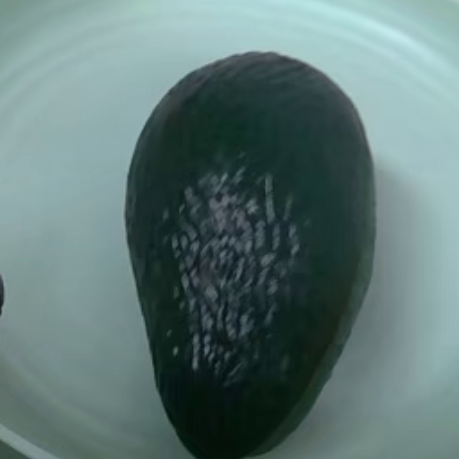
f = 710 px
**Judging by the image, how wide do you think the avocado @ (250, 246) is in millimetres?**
Around 52 mm

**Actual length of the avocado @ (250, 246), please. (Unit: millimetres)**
Around 87 mm

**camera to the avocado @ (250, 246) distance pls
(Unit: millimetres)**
Around 140 mm

